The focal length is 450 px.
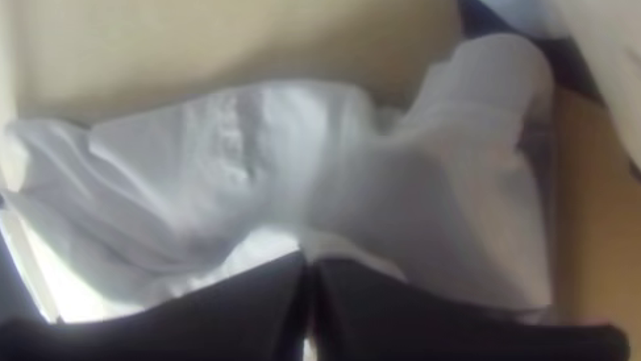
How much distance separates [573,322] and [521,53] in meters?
0.116

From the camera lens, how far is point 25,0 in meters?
0.352

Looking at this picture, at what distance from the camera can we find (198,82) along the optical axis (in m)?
0.231

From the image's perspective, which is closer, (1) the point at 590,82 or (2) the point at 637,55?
(2) the point at 637,55

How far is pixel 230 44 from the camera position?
20.8cm

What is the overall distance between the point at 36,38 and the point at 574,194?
1.468 feet

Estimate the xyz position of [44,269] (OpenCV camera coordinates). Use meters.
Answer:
(-0.505, 0.174, 0.710)

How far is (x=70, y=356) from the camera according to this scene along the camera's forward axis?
41mm

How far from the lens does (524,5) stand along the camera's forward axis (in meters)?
0.099

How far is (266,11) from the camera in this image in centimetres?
18.7

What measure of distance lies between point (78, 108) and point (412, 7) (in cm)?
29.9

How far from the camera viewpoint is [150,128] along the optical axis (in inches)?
9.24

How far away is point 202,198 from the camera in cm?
21.2

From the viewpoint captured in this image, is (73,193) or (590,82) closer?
(590,82)

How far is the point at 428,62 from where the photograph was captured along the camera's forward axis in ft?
0.505

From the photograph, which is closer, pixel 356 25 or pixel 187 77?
pixel 356 25

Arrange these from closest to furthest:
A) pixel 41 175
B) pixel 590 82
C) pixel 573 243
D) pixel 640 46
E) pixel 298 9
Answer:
pixel 640 46 → pixel 590 82 → pixel 573 243 → pixel 298 9 → pixel 41 175

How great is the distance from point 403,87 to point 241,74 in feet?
0.279

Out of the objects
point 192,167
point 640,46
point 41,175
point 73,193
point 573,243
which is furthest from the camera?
point 41,175

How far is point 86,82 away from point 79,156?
0.059 m

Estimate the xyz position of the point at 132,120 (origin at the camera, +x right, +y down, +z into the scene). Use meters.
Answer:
(-0.113, -0.035, 0.255)

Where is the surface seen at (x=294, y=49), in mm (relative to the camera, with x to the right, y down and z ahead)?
(-11, -56, 187)

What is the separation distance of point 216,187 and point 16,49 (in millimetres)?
386
